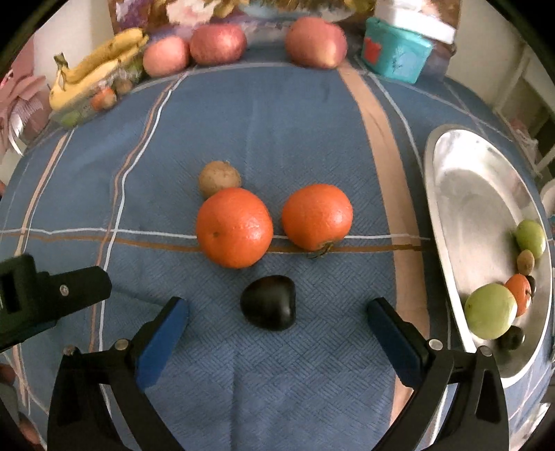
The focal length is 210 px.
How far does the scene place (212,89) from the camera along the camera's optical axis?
176 mm

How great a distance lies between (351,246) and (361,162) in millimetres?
64

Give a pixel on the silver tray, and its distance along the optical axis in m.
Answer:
(451,194), 0.133 m

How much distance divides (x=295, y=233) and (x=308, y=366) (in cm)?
7.1

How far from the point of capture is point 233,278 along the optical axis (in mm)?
114

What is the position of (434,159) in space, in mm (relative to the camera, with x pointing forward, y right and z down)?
(110, 110, -55)

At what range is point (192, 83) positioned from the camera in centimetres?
18.5

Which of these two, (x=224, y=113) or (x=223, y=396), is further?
(x=224, y=113)

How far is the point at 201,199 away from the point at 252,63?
0.21 meters

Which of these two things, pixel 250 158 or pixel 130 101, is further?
pixel 130 101

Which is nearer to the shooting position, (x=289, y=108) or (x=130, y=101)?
(x=289, y=108)

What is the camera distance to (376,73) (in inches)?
7.94

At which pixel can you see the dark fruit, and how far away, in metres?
(268, 303), 0.093 metres

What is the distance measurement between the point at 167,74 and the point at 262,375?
35.1 cm

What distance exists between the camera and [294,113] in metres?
0.15

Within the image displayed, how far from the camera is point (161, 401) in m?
0.09

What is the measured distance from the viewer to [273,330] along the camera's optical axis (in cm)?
9.5

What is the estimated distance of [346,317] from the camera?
0.346 feet

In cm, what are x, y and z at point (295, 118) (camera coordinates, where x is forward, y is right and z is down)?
(15.3, 1.5, -9.7)
